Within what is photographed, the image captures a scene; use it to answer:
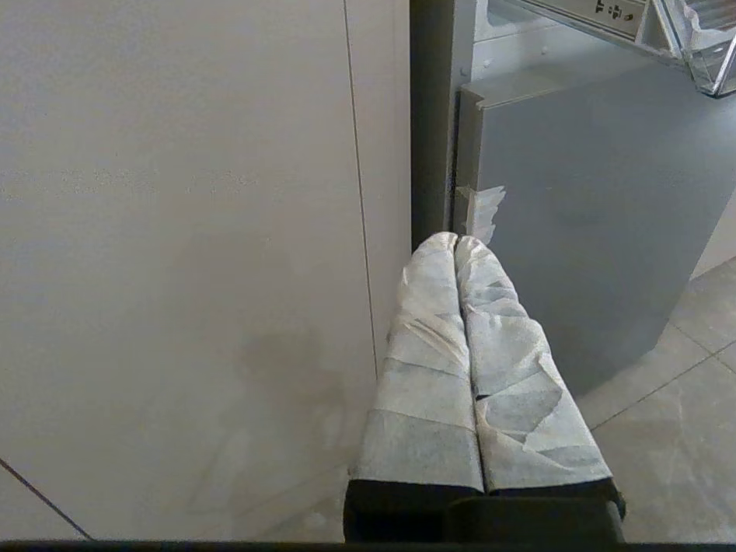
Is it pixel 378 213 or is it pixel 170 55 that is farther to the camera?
pixel 378 213

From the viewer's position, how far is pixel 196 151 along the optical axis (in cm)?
44.3

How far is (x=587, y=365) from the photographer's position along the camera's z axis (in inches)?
39.60

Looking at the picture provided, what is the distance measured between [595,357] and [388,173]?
2.236ft

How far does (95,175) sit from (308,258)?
0.230 m

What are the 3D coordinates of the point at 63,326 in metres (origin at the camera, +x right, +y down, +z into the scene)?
(-0.275, 0.046, 0.480)

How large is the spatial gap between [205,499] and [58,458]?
9.99 inches

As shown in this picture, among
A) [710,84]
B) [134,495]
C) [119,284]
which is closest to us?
[710,84]

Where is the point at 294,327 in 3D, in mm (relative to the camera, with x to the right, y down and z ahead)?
(-89, 64, 639)

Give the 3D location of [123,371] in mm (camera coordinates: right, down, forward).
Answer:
(-252, 99, 545)

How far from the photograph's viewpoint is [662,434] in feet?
3.333

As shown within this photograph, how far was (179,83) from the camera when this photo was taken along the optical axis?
40.5 centimetres

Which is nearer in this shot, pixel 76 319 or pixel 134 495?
pixel 76 319

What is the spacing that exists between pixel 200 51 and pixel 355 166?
0.622 feet

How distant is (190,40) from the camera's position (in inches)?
15.36

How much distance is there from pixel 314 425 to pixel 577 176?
20.87 inches

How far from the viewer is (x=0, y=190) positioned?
1.284 ft

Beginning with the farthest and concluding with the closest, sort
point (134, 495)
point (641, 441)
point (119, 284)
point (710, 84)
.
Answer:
point (641, 441) > point (134, 495) > point (119, 284) > point (710, 84)

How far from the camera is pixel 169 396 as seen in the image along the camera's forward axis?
0.599 metres

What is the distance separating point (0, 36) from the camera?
34.0 cm

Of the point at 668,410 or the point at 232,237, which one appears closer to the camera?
the point at 232,237

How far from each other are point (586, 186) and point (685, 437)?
2.297ft

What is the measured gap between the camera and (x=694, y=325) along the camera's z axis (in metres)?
1.197
